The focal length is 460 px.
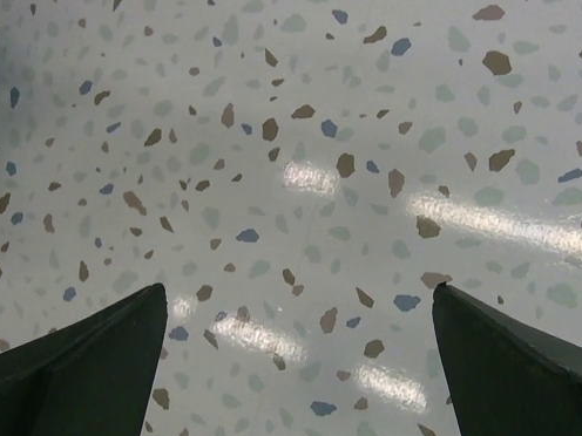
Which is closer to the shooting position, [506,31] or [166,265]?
[506,31]

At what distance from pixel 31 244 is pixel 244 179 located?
0.230m

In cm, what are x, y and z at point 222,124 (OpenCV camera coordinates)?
(-5.7, -7.8, 39.5)

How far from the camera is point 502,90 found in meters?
0.327

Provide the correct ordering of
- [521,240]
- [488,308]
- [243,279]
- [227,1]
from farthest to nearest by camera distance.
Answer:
[227,1] → [243,279] → [521,240] → [488,308]

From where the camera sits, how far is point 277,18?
15.36 inches

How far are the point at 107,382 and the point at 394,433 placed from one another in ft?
0.900

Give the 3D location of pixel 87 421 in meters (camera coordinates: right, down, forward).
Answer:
(-0.042, 0.042, 0.094)

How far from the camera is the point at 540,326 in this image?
11.84 inches

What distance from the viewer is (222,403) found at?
0.367 metres

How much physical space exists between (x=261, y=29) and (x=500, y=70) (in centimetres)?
19.3

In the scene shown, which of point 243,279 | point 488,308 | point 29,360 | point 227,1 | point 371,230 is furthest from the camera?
point 227,1

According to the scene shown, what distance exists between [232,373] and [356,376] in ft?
0.329

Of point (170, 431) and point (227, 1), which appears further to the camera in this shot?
point (227, 1)

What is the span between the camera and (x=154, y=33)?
429mm

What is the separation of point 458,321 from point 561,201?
232mm

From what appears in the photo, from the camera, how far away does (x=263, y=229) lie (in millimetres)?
372

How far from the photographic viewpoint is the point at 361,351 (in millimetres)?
337

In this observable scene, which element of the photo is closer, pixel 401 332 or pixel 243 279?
pixel 401 332

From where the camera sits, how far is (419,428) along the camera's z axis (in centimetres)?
31.7

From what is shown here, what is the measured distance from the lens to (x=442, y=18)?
1.136ft

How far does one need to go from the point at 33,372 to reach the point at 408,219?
0.954ft

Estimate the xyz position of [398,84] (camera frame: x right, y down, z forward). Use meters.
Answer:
(0.081, -0.100, 0.351)
